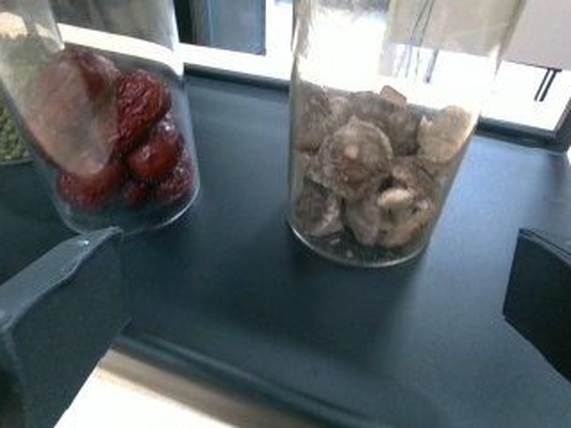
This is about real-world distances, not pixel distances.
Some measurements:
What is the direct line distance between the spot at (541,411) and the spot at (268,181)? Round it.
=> From the spot at (541,411) to the spot at (268,181) it is 0.13 m.
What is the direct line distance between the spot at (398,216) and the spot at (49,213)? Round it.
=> From the spot at (398,216) to the spot at (49,213) it is 0.15 m.
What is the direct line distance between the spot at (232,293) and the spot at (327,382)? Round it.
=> From the spot at (232,293) to the spot at (327,382) it is 0.05 m.
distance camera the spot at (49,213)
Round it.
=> The spot at (49,213) has a depth from the camera of 0.17 m.
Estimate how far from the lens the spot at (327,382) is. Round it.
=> The z-distance from the camera to the spot at (327,382) is 0.12 m.
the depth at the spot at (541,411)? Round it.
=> The spot at (541,411) appears at a camera distance of 0.11 m.
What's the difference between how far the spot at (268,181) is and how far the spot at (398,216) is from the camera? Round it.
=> The distance from the camera to the spot at (268,181) exceeds that to the spot at (398,216) by 0.05 m.
